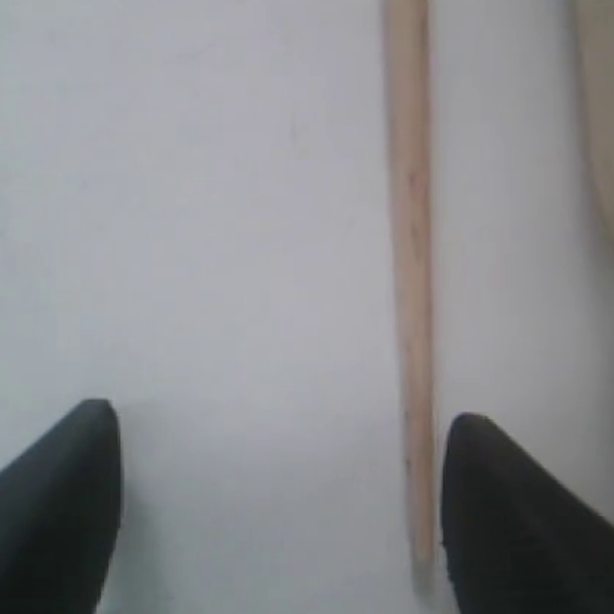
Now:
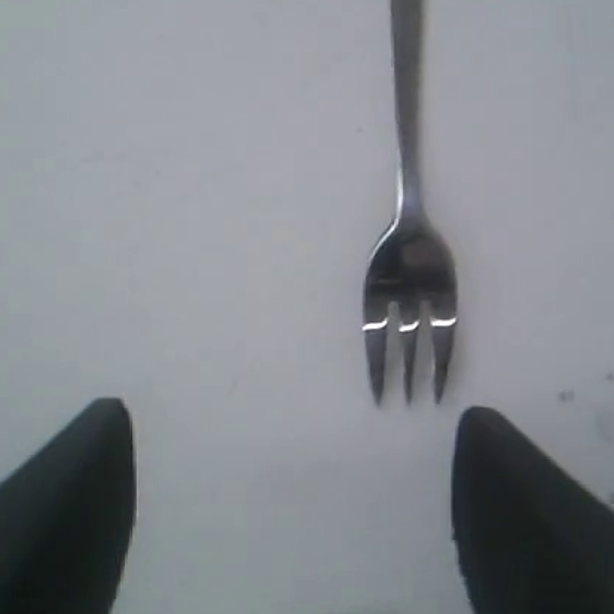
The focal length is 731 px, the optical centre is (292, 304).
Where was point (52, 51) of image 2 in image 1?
out of view
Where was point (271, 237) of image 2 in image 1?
out of view
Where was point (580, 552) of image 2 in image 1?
on the gripper
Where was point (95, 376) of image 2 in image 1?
out of view
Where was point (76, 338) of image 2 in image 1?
out of view
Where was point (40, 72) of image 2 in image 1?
out of view
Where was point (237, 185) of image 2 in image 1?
out of view
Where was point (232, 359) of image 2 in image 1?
out of view
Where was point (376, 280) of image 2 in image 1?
out of view
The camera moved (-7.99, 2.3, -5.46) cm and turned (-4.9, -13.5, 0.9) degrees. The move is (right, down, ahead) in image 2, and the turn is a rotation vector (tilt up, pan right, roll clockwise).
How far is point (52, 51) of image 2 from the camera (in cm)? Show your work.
Same point in image 1: out of view, so can't triangulate
Estimated depth: about 19.4 cm
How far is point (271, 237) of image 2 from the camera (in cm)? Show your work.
Same point in image 1: out of view, so can't triangulate
Estimated depth: about 20.0 cm
